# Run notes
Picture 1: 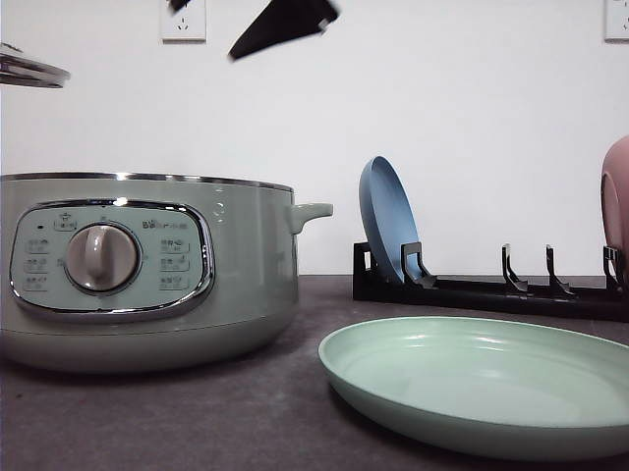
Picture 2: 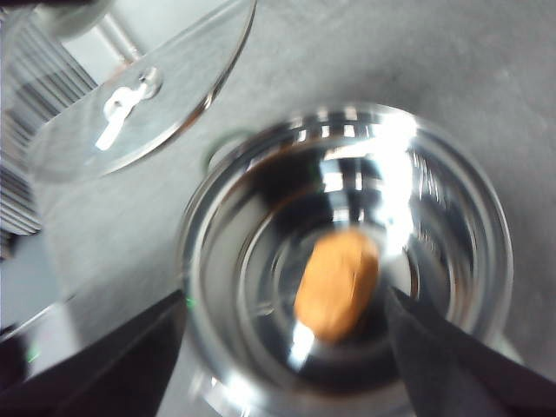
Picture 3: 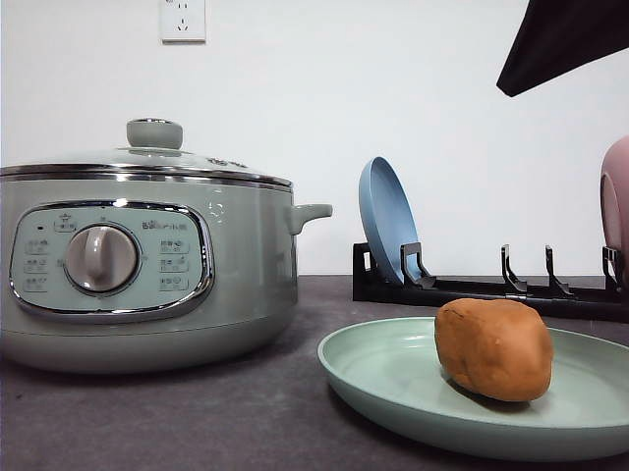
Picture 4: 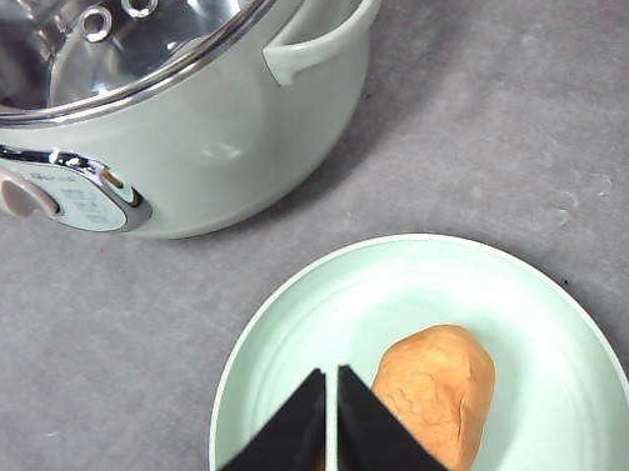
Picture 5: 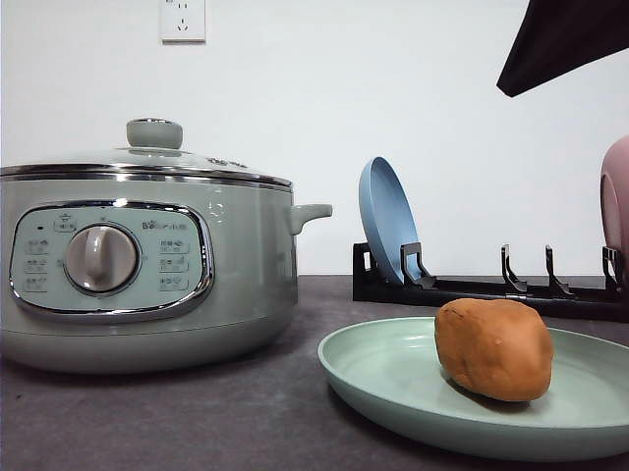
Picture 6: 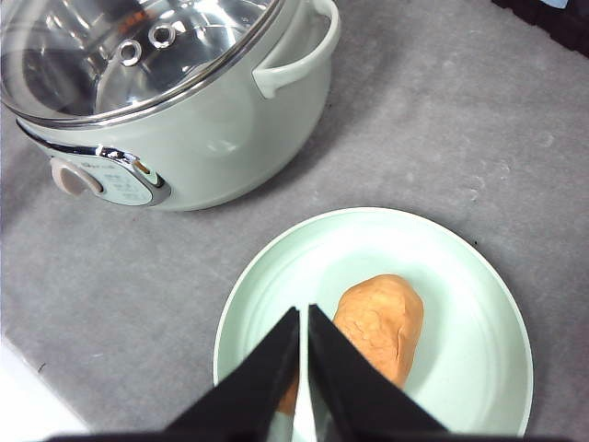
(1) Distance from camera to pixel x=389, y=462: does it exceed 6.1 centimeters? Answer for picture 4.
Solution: yes
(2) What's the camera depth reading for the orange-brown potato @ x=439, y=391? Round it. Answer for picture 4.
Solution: I'd say 24 centimeters.
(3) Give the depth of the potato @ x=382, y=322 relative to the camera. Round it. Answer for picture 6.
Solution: It's about 24 centimeters away.
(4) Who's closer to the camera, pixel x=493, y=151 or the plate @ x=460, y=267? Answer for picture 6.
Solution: The closer one is the plate @ x=460, y=267.
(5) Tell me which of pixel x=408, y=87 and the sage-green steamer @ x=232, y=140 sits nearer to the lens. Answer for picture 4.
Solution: The sage-green steamer @ x=232, y=140 is closer.
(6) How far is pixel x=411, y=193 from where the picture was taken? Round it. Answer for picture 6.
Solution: Estimated at 33 centimeters.
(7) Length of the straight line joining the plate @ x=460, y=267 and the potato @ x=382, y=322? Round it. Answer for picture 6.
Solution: About 8 centimeters, straight-line.
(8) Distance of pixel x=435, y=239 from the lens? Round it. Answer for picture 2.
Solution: About 33 centimeters.
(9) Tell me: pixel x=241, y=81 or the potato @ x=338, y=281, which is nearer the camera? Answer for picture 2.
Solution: The potato @ x=338, y=281 is closer to the camera.
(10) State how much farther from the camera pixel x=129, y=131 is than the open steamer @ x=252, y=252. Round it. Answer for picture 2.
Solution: 20 centimeters.
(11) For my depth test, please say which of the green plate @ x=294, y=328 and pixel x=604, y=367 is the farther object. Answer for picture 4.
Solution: The green plate @ x=294, y=328 lies farther out.
